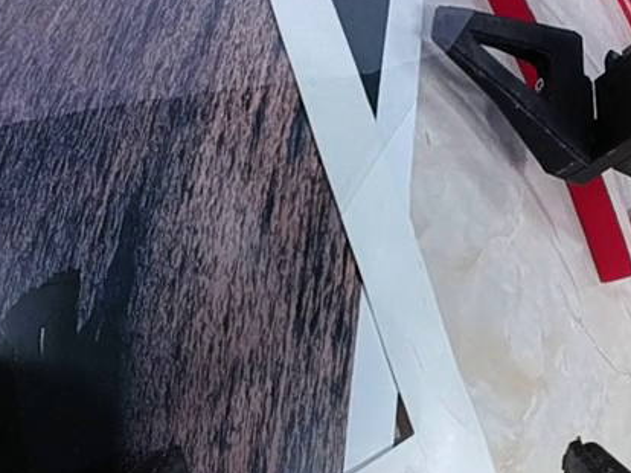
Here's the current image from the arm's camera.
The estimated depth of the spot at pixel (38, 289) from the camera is ten centimetres.
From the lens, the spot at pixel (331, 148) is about fifteen centimetres away.
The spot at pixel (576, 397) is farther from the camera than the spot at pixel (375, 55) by three centimetres.
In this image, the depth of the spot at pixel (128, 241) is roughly eleven centimetres.
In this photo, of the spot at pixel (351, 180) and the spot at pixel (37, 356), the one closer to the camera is the spot at pixel (37, 356).
